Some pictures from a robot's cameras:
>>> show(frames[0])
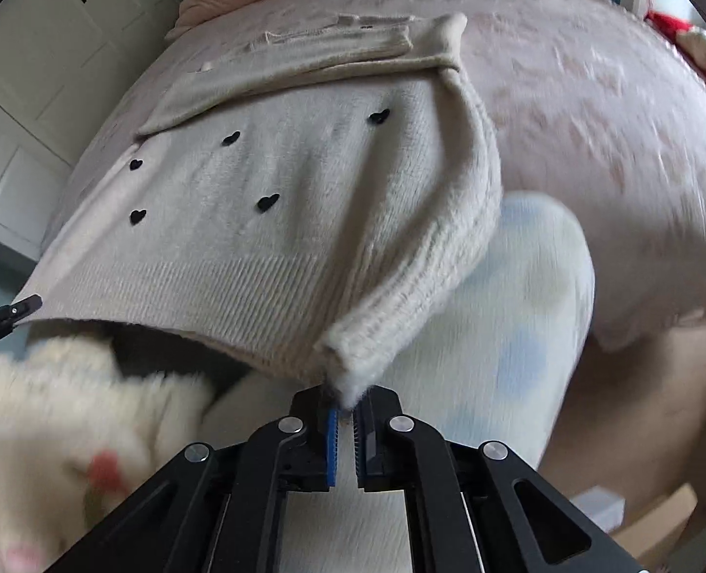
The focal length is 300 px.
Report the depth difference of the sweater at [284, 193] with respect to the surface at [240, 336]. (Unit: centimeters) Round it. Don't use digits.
Six centimetres.

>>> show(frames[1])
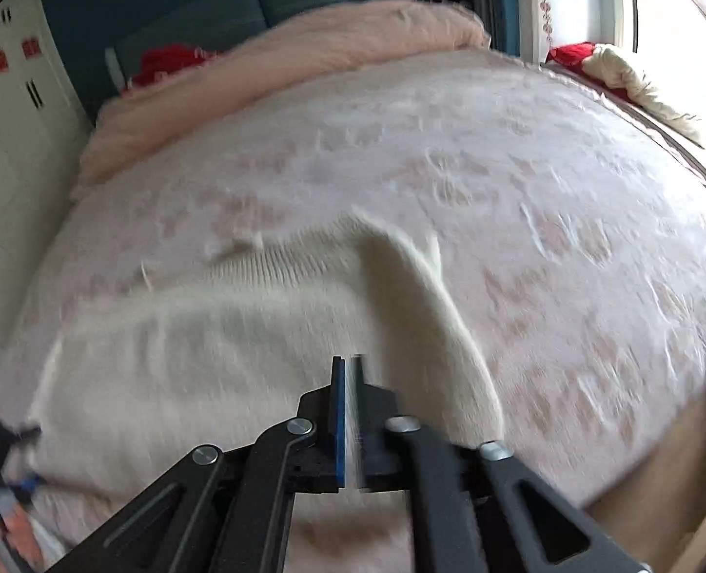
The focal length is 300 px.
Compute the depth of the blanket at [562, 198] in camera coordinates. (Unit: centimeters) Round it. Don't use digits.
Twenty-seven centimetres.

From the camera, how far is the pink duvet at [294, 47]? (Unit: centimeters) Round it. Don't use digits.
Seventy-five centimetres.

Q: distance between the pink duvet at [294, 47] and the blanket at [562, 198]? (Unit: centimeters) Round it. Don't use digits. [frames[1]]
Ninety-four centimetres.

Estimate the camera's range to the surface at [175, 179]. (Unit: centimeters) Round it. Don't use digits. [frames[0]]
Twenty-seven centimetres.

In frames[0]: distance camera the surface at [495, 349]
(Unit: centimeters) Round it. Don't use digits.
Thirteen centimetres.

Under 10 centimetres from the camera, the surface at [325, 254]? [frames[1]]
No.

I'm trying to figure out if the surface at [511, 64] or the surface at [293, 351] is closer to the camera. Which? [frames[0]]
The surface at [293, 351].

